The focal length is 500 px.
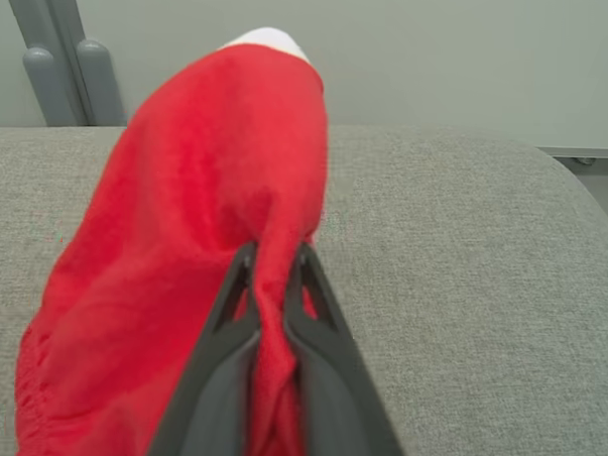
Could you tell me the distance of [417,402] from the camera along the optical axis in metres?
0.228

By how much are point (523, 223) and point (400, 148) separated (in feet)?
0.285

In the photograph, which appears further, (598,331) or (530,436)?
(598,331)

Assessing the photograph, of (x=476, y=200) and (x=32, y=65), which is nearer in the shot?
(x=476, y=200)

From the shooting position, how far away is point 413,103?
66.1 cm

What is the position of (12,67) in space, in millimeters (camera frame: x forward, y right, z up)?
(542, -341, 189)

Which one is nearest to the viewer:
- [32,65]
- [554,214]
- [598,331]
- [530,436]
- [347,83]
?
[530,436]

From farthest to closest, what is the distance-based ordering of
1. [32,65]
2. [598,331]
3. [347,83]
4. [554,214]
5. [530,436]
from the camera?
[347,83] > [32,65] > [554,214] > [598,331] > [530,436]

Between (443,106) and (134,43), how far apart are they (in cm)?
40.1

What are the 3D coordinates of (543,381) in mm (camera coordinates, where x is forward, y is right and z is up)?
(246, 113, -73)

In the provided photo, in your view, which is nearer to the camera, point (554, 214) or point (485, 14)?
point (554, 214)

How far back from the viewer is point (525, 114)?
0.700 metres

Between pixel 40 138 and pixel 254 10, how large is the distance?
0.313 meters

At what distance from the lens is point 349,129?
1.146 ft

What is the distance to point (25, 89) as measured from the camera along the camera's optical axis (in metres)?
0.571

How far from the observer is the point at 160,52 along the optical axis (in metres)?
0.554

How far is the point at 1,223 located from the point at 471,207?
26.5 centimetres

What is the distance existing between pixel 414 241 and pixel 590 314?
0.098 meters

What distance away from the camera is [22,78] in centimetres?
55.8

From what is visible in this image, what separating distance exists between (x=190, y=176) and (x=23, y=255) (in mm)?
157

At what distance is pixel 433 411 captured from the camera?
8.94 inches

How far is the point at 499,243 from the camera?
292 millimetres

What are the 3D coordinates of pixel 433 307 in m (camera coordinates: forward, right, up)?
(0.258, 0.065, -0.040)
